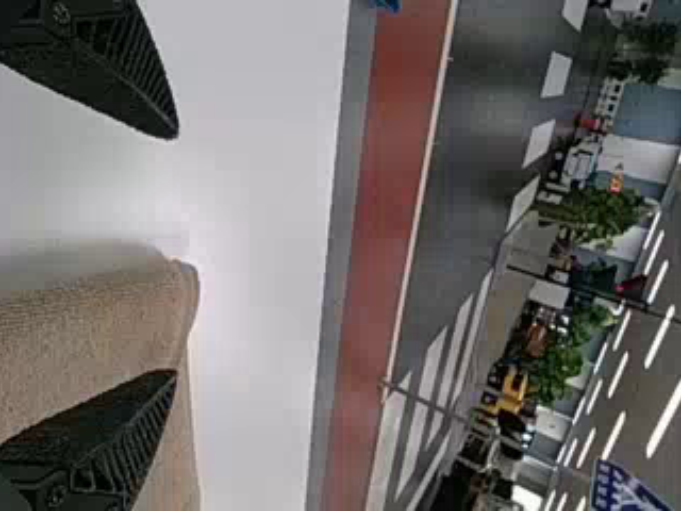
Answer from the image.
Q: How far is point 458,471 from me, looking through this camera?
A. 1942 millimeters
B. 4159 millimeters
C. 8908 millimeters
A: C
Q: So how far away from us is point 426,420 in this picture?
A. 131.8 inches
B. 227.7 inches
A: B
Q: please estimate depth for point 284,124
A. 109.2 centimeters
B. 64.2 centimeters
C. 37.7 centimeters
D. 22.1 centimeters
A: C
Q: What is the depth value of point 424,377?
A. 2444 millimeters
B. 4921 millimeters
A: B
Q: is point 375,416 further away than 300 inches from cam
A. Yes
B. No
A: B
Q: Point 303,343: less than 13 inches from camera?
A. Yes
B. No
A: B
